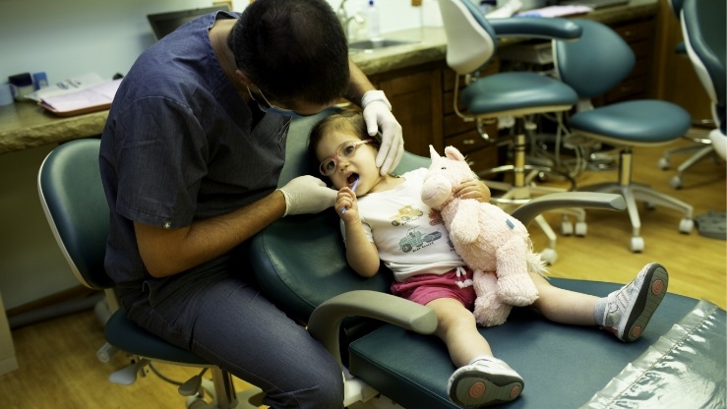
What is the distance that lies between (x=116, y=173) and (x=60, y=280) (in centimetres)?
180

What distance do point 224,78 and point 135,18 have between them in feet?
5.59

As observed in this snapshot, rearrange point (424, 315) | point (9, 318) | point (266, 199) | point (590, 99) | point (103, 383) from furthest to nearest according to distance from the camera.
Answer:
point (590, 99)
point (9, 318)
point (103, 383)
point (266, 199)
point (424, 315)

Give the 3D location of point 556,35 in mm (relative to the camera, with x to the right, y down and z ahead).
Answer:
(748, -654, 2721)

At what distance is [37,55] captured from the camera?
2.65m

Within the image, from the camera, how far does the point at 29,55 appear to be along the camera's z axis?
263 centimetres

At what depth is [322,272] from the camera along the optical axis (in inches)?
58.7

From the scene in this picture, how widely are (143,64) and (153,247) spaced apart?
1.13 ft

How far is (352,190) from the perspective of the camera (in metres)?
1.59

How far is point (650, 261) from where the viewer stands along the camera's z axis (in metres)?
2.79

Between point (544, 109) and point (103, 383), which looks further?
point (544, 109)

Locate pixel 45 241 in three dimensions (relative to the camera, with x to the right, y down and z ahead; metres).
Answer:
(-1.29, 0.15, 2.84)

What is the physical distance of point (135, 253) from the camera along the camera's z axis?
4.57 feet

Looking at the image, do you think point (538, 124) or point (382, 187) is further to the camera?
point (538, 124)

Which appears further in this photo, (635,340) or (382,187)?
(382,187)

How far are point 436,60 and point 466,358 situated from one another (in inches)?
83.2

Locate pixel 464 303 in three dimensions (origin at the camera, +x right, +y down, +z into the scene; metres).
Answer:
(0.22, 0.21, 1.51)

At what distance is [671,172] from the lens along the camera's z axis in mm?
3768

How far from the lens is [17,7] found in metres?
2.56

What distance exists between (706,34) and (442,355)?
2222mm

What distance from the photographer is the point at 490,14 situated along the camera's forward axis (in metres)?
3.48

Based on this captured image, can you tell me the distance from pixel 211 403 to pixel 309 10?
1.05 metres

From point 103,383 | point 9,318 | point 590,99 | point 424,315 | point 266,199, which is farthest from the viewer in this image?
point 590,99
